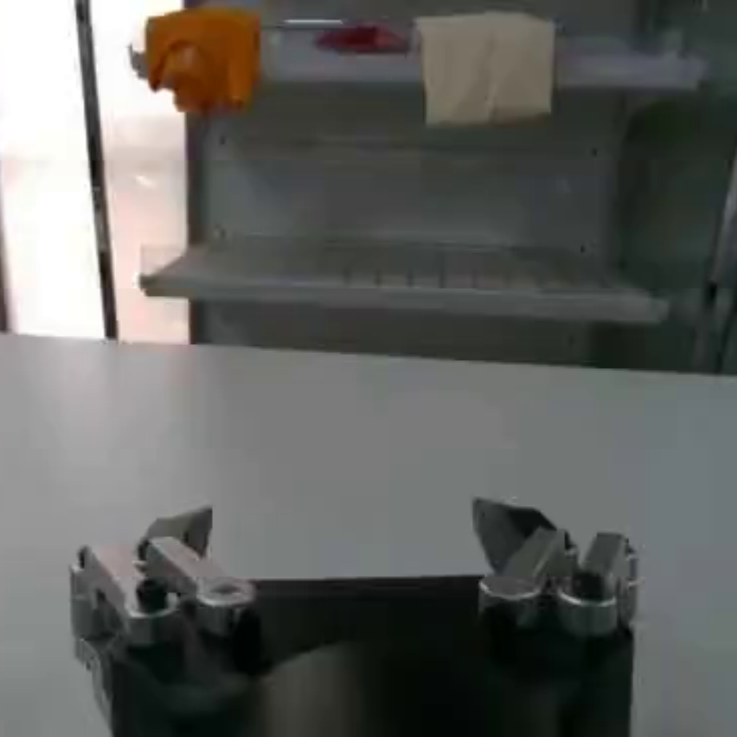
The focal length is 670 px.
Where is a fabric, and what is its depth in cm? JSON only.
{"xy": [487, 49], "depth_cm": 99.5}
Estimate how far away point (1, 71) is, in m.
1.698
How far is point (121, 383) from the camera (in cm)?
53.9
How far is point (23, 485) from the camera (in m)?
0.385
